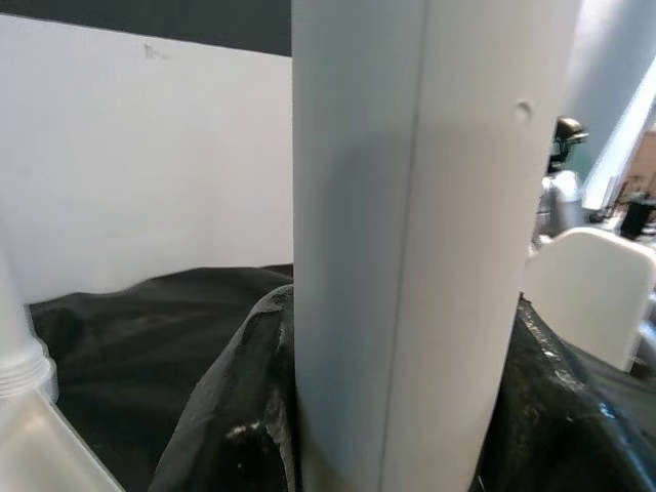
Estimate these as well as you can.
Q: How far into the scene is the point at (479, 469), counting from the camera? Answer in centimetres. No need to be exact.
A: 6 cm.
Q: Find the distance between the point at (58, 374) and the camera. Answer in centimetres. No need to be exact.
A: 42 cm.
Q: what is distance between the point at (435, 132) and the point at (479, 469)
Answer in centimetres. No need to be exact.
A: 5 cm.
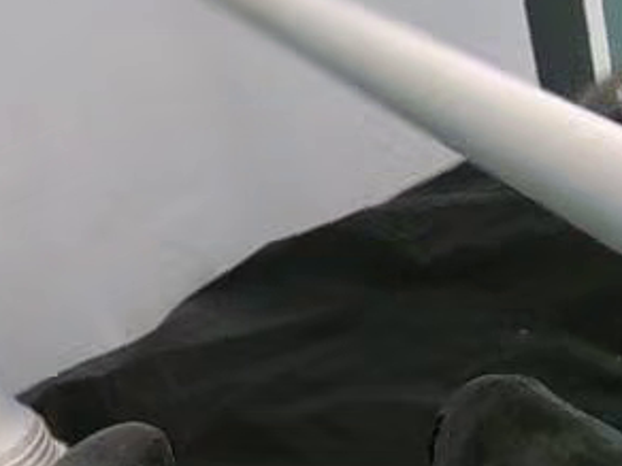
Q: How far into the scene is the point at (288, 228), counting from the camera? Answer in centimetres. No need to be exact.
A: 65 cm.
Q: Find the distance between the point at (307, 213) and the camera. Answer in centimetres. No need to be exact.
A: 66 cm.
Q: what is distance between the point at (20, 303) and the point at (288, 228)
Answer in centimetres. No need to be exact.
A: 21 cm.
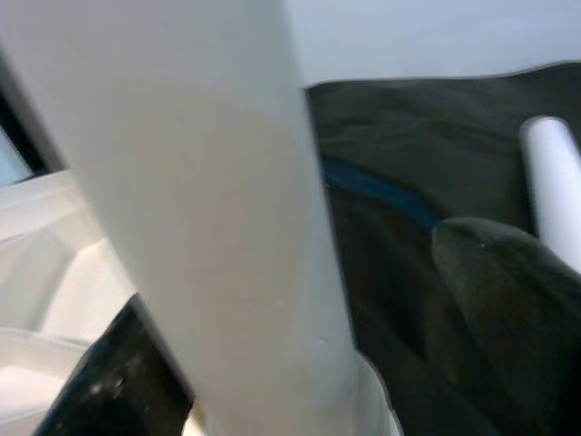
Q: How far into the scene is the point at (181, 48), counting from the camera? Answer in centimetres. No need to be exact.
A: 5 cm.
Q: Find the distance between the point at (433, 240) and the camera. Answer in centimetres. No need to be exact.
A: 10 cm.
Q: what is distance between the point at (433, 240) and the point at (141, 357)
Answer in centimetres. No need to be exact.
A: 8 cm.
